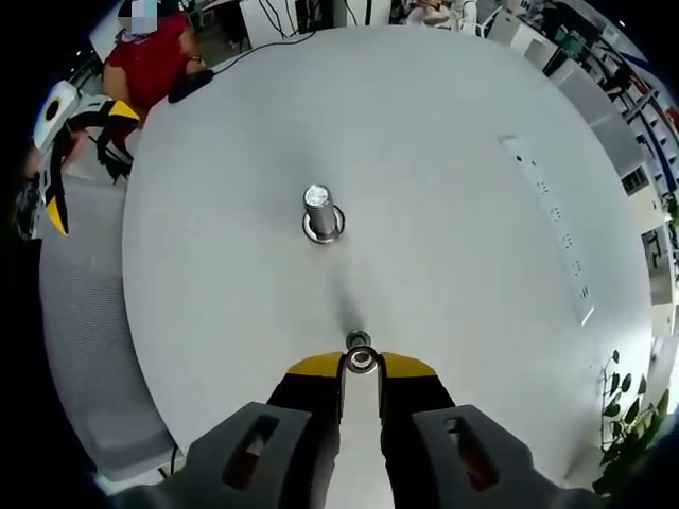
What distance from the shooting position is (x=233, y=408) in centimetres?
16.5

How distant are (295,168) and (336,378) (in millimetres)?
204

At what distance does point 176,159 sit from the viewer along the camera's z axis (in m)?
0.228

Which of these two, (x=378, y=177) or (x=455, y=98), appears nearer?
(x=378, y=177)

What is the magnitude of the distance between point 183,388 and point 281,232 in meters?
0.212

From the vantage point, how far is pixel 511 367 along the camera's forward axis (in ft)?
0.571

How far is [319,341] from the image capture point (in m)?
0.182

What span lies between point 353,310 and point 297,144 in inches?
7.33

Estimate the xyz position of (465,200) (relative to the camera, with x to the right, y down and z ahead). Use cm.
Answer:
(12.2, -6.0, 21.3)

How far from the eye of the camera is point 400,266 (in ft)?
0.646

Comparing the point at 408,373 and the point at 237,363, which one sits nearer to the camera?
the point at 408,373

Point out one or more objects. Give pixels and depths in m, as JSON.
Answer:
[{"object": "small washer", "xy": [361, 358], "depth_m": 0.123}]

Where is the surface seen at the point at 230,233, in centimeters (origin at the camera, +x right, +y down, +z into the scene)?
(-12.0, -2.4, 20.3)

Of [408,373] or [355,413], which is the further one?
[355,413]

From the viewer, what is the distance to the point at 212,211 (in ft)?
0.684

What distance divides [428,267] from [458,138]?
0.582 feet

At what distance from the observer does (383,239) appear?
0.202m

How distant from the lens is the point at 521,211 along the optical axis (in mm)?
212
